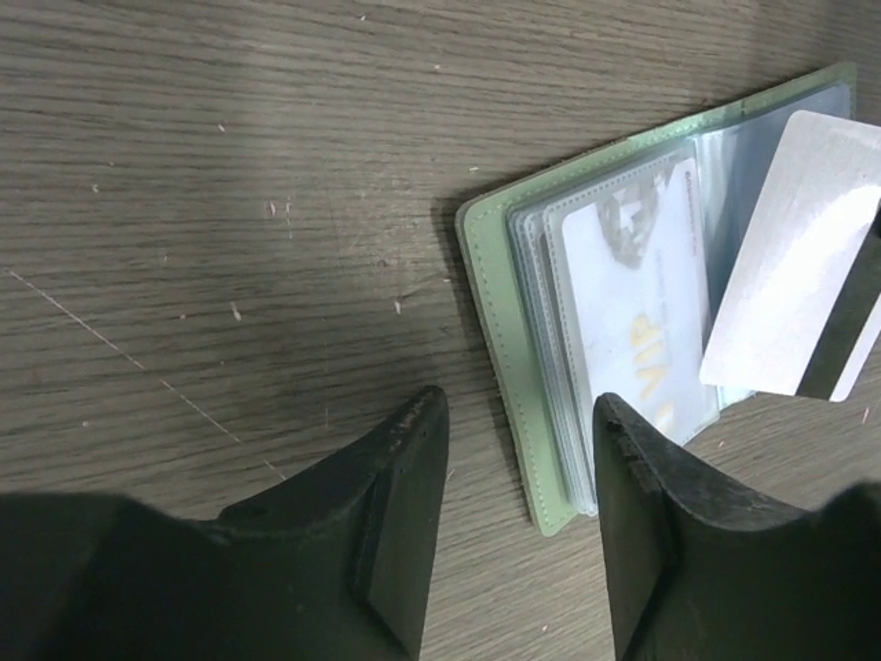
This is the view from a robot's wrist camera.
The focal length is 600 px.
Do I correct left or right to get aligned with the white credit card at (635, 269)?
Right, as far as I can tell.
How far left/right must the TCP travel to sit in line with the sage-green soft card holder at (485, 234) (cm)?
I'd say 0.8 centimeters to the left.
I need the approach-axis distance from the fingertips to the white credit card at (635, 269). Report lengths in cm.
Looks like 3.4 centimeters.
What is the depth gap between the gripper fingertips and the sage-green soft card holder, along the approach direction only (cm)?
Around 2.7 centimeters forward.
